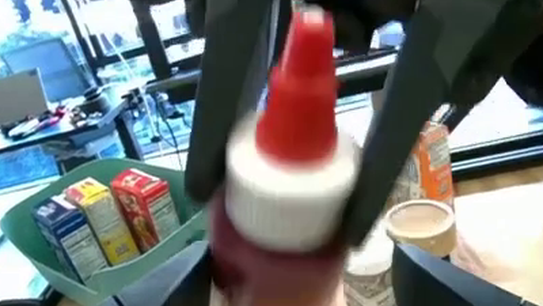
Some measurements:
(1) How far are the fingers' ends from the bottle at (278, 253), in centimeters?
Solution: about 2.2 cm
